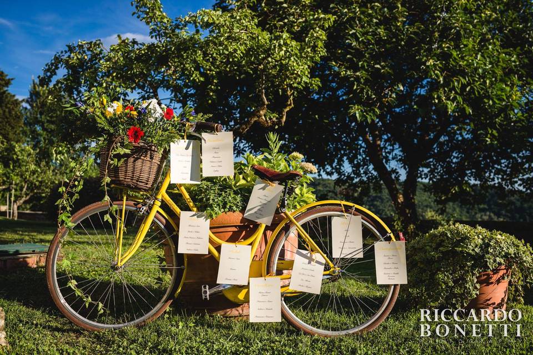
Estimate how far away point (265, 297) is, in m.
2.572
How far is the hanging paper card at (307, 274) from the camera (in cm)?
264.3
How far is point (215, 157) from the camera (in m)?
2.689
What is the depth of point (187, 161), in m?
2.660
